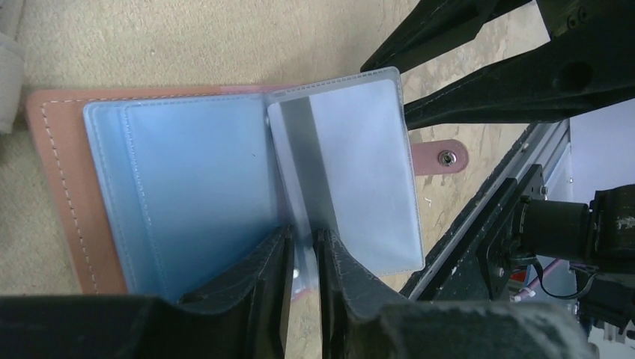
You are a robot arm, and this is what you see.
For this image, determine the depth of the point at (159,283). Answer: 4.3 in.
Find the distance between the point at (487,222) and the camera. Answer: 13.0 in.
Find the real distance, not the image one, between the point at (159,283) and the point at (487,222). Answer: 12.4 in.
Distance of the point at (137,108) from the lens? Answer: 4.1 in.
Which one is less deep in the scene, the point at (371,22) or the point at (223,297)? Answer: The point at (223,297).
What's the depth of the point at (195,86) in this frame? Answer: 4.9 in.
